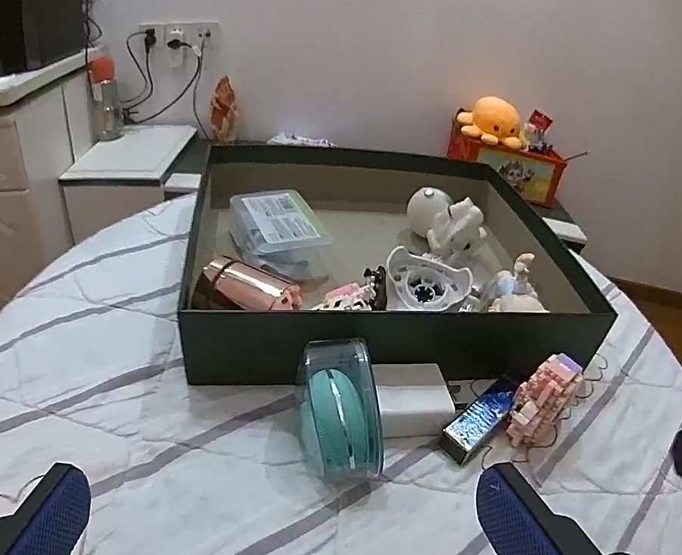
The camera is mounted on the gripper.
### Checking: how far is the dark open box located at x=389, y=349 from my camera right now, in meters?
approx. 0.258 m

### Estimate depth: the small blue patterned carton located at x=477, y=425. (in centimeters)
approx. 24.4 cm

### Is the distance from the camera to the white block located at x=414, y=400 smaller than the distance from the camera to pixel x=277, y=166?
yes

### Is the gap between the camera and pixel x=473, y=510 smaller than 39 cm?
yes

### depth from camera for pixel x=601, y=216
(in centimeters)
approx. 161.8 cm

